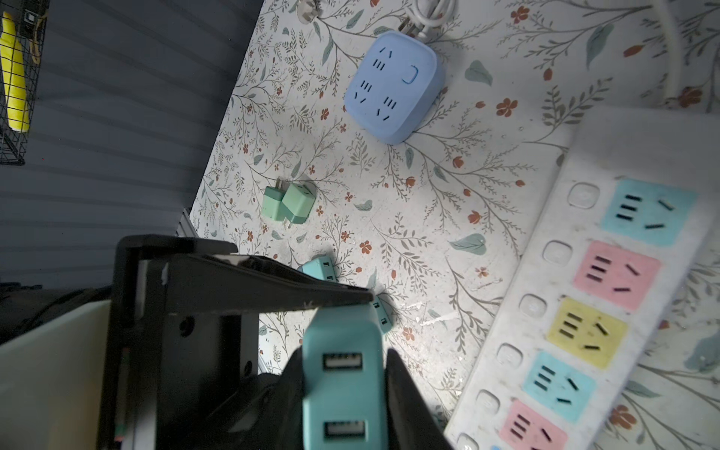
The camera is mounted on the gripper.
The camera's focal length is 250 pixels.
**How far does the camera sit from the teal plug at x=298, y=199?**
roughly 0.365 metres

**What does the teal plug at x=298, y=199 measure across?**
roughly 0.044 metres

**What depth does the camera see the white power strip at?**
roughly 0.166 metres

**How far do you reckon the teal plug at x=298, y=199 is from the white power strip at x=628, y=213?**
roughly 0.325 metres

